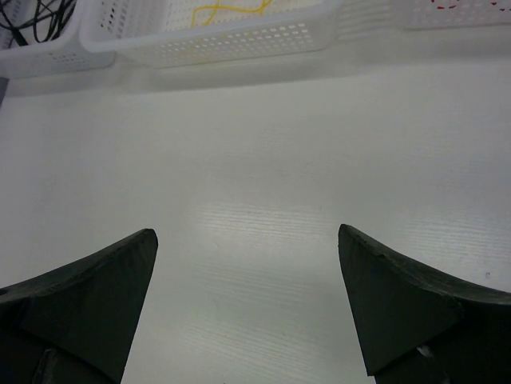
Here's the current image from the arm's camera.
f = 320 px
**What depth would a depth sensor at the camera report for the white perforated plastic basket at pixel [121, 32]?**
approx. 44.8 cm

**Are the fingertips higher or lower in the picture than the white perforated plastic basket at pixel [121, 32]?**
lower

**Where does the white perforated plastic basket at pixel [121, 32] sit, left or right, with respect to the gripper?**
left

